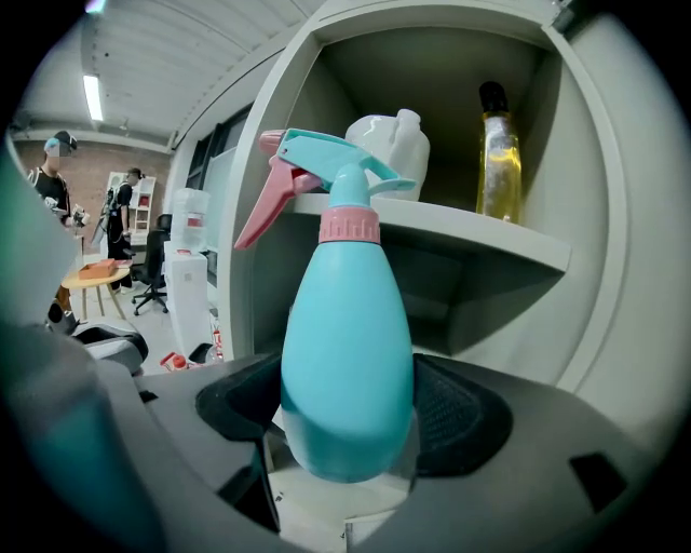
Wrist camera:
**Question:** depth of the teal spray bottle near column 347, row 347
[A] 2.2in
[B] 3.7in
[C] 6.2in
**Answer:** [A]

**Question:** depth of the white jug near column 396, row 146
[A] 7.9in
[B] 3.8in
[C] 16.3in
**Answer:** [B]

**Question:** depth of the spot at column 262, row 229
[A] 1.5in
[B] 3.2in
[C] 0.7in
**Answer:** [B]

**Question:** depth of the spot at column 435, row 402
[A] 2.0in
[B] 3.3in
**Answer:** [A]

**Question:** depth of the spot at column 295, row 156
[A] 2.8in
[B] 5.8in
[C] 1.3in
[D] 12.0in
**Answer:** [A]

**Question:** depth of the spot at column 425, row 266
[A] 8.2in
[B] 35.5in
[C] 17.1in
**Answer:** [C]

